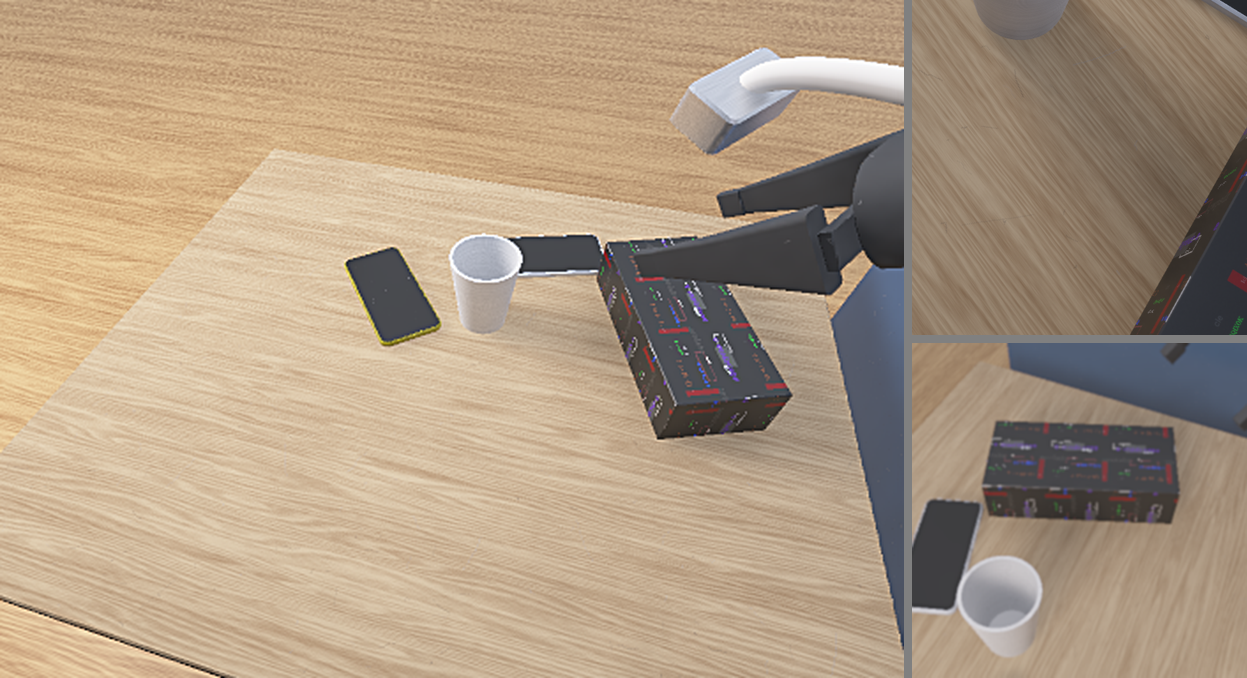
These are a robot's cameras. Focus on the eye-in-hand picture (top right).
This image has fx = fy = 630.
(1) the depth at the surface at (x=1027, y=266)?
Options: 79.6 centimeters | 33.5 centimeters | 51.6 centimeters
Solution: 33.5 centimeters
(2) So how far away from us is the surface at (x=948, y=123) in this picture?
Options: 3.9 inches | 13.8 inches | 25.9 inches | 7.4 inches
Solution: 13.8 inches
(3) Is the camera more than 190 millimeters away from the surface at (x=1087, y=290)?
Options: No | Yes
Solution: Yes
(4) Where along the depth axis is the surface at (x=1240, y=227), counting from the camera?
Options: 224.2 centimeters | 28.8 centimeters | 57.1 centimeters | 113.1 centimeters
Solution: 28.8 centimeters
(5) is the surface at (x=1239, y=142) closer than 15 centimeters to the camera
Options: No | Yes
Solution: No
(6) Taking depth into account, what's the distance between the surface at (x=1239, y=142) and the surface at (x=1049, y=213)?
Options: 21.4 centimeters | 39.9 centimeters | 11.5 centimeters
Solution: 11.5 centimeters
